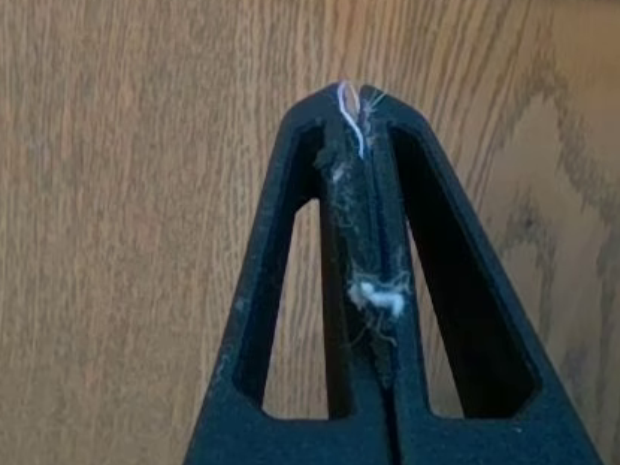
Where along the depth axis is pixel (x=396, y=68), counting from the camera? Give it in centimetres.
45.3 centimetres
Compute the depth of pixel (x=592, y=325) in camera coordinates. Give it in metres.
0.523 metres
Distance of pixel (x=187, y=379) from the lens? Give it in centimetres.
53.7 centimetres
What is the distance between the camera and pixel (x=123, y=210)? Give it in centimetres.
48.6 centimetres
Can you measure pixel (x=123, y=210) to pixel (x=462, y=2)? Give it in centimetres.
19.4 centimetres
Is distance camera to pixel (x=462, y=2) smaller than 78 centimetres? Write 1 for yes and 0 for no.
1
